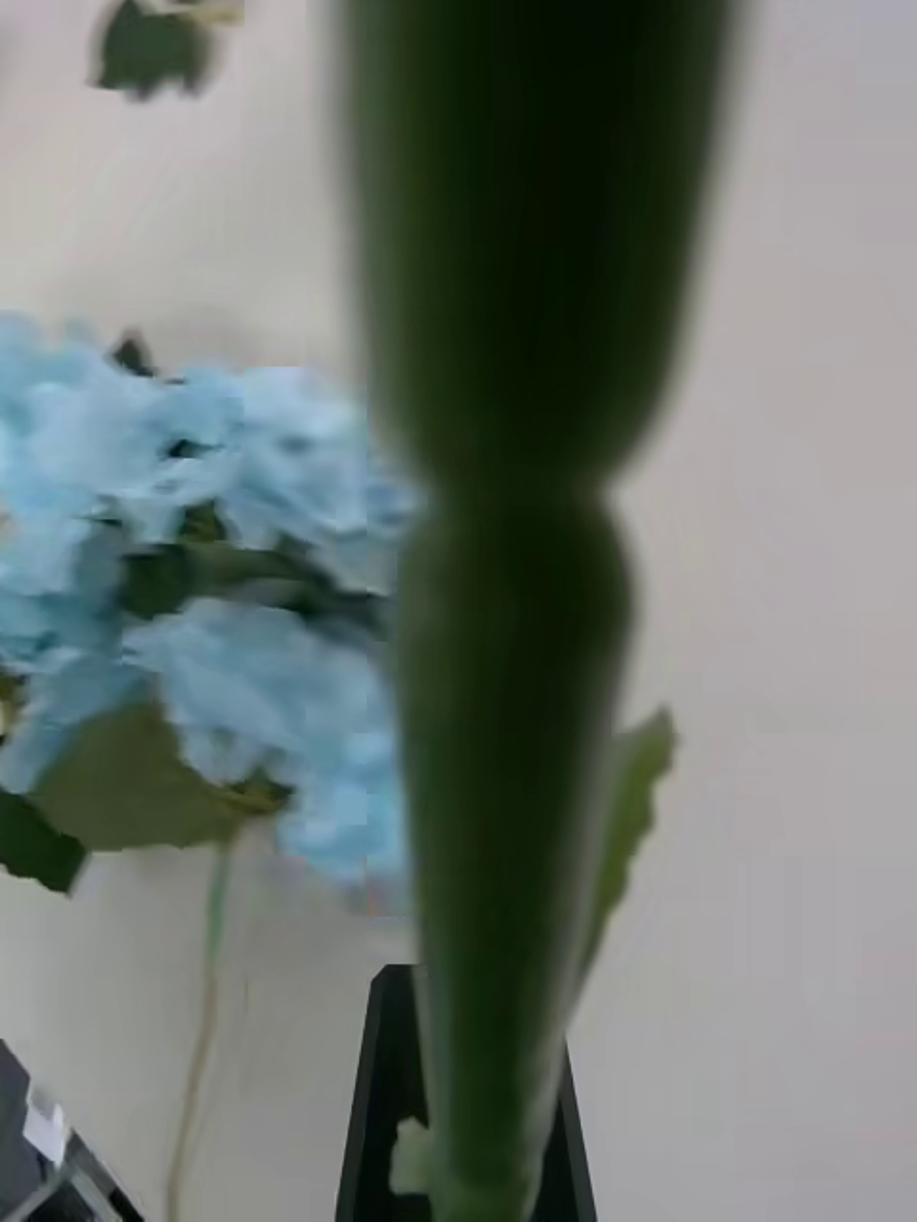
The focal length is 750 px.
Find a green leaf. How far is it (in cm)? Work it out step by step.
Position in the image: (123, 778)
Edges: (76, 731), (170, 845)
Apparent size = √((170 − 76)² + (845 − 731)²) = 148 px
True size ≈ 7.7 cm
Depth = focal length × true size / apparent size = 750 × 7.7 / 148 = 39.0 cm
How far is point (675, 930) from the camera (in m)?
0.270
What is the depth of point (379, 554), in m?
0.286
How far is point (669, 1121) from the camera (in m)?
0.263
